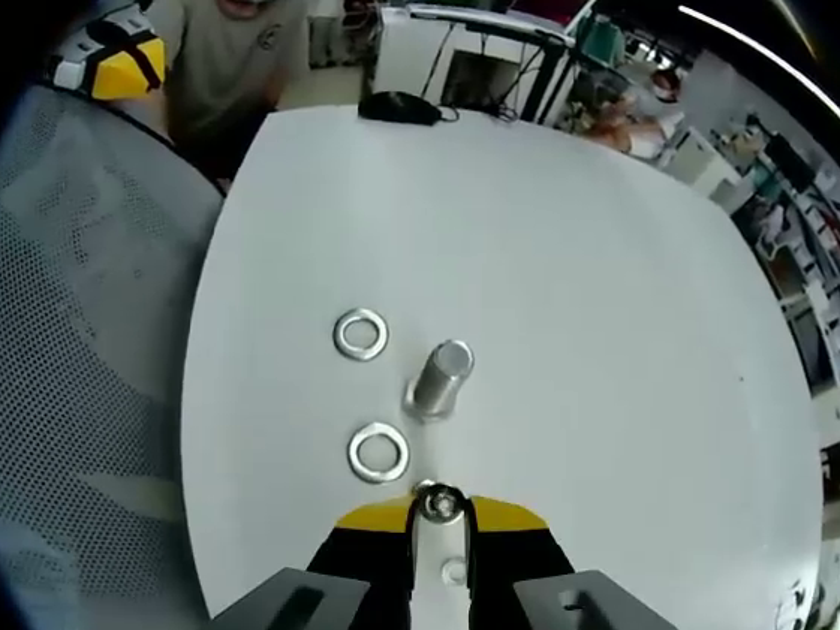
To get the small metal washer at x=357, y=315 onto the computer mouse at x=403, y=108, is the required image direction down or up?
Up.

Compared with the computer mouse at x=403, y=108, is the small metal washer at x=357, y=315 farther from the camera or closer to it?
Closer.

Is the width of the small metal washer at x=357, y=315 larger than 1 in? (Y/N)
Y.

